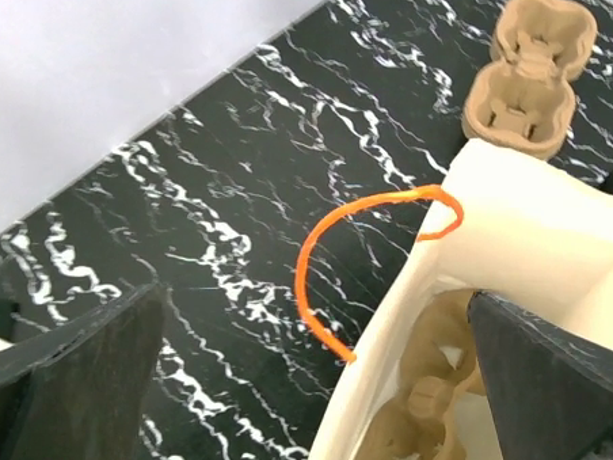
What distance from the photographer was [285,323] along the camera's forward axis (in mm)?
538

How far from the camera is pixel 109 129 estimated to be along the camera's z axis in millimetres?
623

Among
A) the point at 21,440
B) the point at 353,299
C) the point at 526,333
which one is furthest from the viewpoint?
the point at 353,299

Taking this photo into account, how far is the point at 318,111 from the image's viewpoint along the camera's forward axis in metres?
0.647

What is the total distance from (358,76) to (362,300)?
0.962 feet

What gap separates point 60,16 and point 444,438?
505 millimetres

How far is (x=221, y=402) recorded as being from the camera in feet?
1.677

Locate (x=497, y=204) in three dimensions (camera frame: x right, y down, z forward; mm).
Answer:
(122, -16, 333)

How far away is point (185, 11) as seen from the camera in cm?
58.2

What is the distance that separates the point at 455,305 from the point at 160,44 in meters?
0.421

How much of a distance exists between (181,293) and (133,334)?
44.9 centimetres

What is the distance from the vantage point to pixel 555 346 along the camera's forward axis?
0.098 metres

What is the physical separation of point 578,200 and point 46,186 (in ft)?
1.829

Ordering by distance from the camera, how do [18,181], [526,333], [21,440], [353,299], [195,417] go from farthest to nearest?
[18,181] > [353,299] > [195,417] > [526,333] > [21,440]

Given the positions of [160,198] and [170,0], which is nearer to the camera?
[170,0]

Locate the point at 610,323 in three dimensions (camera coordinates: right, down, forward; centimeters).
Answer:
(17.4, 5.3, 29.3)

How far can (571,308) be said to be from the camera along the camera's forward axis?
0.397m

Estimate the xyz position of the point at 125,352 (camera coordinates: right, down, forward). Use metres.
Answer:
(-0.041, 0.027, 0.120)

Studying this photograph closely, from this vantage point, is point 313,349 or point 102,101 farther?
point 102,101

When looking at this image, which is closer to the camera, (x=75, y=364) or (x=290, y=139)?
(x=75, y=364)

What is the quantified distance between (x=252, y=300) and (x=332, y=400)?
0.996 feet

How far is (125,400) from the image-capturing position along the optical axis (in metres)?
0.120

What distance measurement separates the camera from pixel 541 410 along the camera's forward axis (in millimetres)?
101
